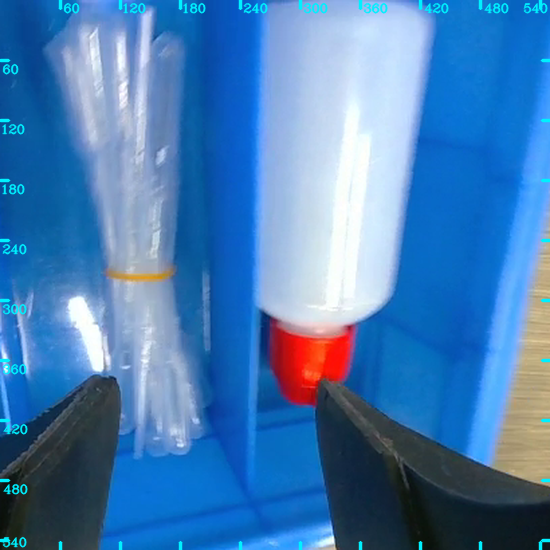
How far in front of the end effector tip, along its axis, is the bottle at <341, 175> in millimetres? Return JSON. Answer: {"estimate_mm": 65}
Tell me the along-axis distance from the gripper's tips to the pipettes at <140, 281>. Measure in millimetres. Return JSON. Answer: {"estimate_mm": 52}
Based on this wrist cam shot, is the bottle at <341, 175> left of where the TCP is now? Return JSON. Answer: {"estimate": false}
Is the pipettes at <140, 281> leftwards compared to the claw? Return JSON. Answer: {"estimate": true}
